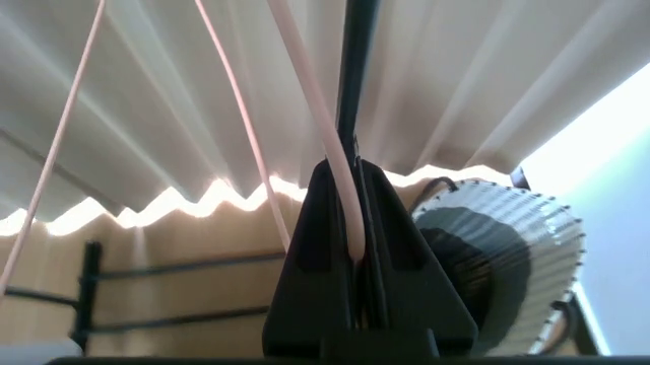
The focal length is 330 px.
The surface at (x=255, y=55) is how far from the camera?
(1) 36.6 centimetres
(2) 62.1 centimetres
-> (2) 62.1 centimetres
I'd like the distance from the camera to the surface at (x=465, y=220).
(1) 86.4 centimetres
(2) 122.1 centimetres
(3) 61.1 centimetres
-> (1) 86.4 centimetres
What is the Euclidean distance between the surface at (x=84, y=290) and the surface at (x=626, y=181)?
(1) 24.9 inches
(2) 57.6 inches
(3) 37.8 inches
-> (2) 57.6 inches
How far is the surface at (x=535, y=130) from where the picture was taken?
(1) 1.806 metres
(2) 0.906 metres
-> (2) 0.906 metres
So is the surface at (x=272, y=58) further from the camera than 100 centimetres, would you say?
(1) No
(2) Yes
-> (1) No
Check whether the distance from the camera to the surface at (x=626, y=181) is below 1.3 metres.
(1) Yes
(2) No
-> (1) Yes
